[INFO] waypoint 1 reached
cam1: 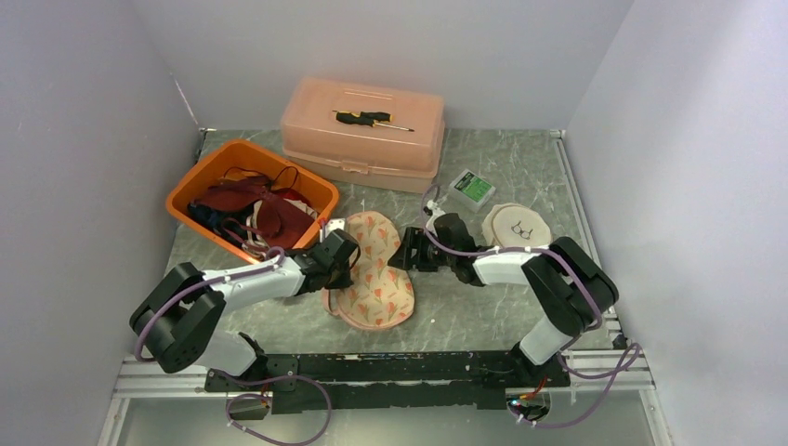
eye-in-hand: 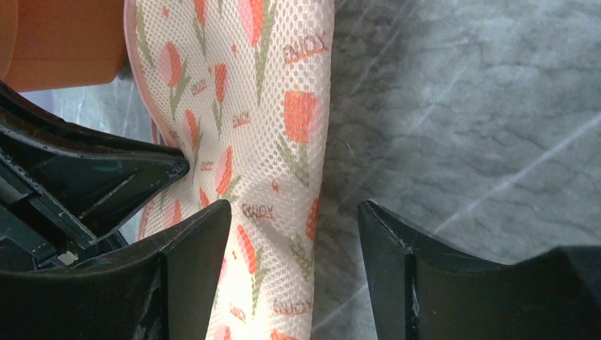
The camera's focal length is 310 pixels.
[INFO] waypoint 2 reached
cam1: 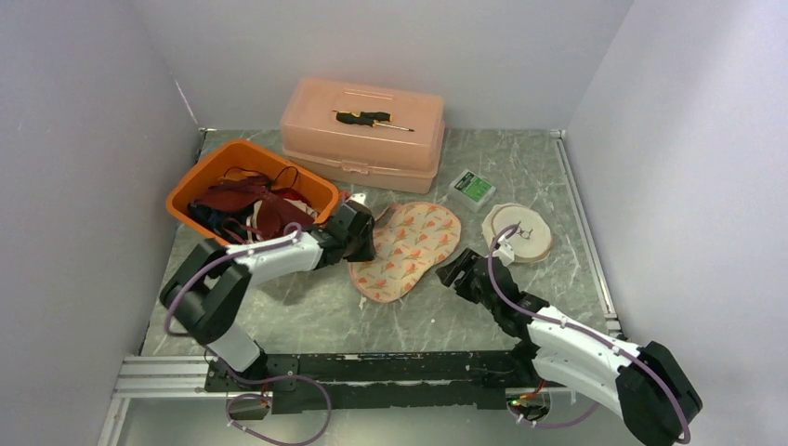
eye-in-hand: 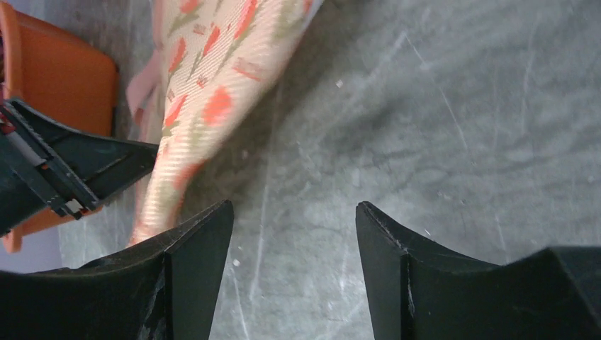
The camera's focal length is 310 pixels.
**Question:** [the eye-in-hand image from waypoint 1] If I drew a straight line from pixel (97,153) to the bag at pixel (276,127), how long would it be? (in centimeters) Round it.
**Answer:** The real-world distance between pixel (97,153) and the bag at pixel (276,127) is approximately 13 centimeters.

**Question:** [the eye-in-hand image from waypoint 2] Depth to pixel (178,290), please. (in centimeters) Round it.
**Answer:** The camera sees pixel (178,290) at a depth of 9 centimeters.

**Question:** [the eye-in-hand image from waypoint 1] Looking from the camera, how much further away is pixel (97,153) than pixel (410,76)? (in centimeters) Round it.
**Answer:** Pixel (97,153) is more remote from the camera than pixel (410,76) by 6 centimeters.

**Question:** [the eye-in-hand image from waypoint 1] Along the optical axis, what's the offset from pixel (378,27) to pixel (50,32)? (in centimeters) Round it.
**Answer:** The depth gap between pixel (378,27) and the farther pixel (50,32) is 9 centimeters.

